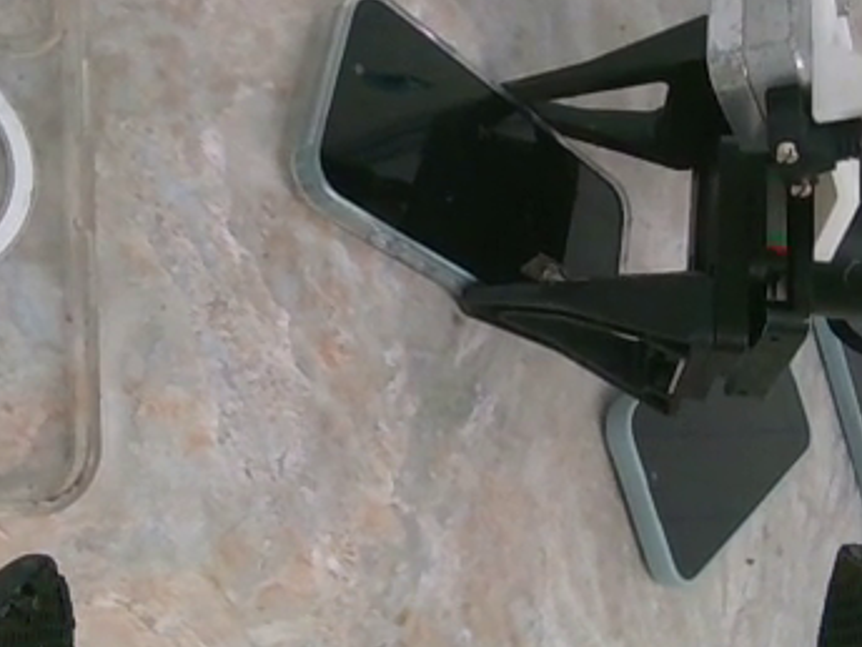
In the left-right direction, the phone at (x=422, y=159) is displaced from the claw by 0.6 cm left.
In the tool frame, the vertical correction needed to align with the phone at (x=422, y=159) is 3.8 cm down.
